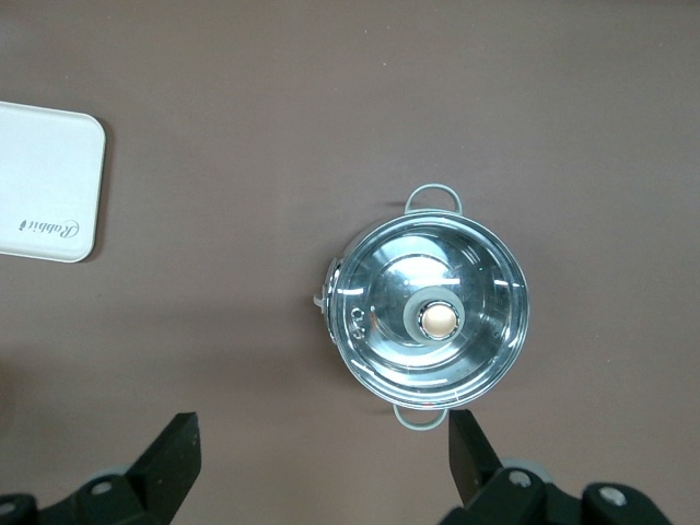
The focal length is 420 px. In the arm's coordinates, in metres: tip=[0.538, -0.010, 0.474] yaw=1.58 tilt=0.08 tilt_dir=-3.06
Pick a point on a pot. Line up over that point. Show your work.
Pot: at (428, 317)
Spot straight below the gripper: (343, 301)
Gap right in the picture: about 0.095 m
Gap up in the picture: about -0.010 m
Picture right, in the arm's axes = (cos(yaw), sin(yaw)) = (cos(1.58), sin(1.58)) = (-0.009, 1.000)
Picture up, in the arm's axes = (-sin(yaw), cos(yaw)) = (-1.000, -0.009)
Move = gap right * picture right + gap up * picture up = 0.095 * (-0.009, 1.000) + (-0.010) * (-1.000, -0.009) = (0.009, 0.095) m
Goal = tip + move = (0.538, -0.010) + (0.009, 0.095) = (0.547, 0.085) m
Distance to move = sqrt(0.009^2 + 0.095^2) = 0.095 m
Lined up to begin with (within 0.02 m)? 0.095 >= 0.02, so no
